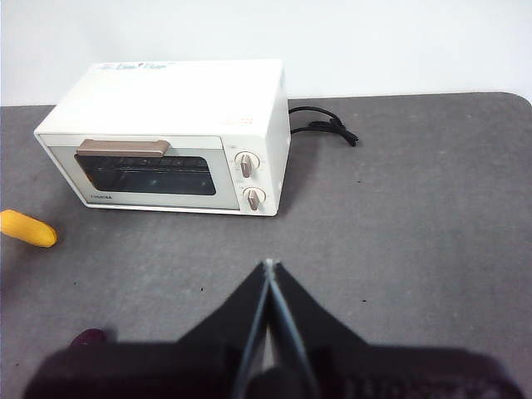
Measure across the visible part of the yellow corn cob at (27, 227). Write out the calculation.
Real size ~ 3.9 cm
Edge pixels: (23, 239), (31, 218)
Size in pixels = sqrt((31 - 23)**2 + (239 - 218)**2) = 22 px
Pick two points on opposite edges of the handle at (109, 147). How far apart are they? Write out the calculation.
Real size ~ 13.5 cm
Edge pixels: (78, 147), (167, 149)
Size in pixels = sqrt((167 - 78)**2 + (149 - 147)**2) = 89 px
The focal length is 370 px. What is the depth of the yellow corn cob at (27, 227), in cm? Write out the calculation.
Distance = focal length * real size / size in pixels = 370 * 3.9 / 22 = 65.6 cm
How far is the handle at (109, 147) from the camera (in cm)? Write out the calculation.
Distance = focal length * real size / size in pixels = 370 * 13.5 / 89 = 56.1 cm
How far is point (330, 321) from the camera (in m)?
0.091
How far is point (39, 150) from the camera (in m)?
0.856
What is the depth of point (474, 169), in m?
0.703
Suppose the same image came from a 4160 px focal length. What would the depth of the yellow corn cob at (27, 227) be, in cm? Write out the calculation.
Distance = focal length * real size / size in pixels = 4160 * 3.9 / 22 = 737.5 cm
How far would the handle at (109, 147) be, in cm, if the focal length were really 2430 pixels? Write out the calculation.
Distance = focal length * real size / size in pixels = 2430 * 13.5 / 89 = 368.6 cm
